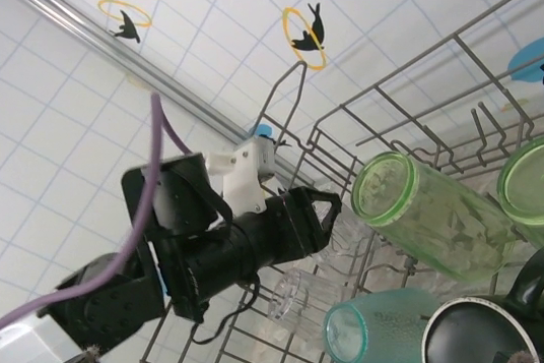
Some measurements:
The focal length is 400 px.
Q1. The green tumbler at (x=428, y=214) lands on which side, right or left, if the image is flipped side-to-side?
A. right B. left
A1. B.

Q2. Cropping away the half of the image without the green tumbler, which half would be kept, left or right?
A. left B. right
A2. B.

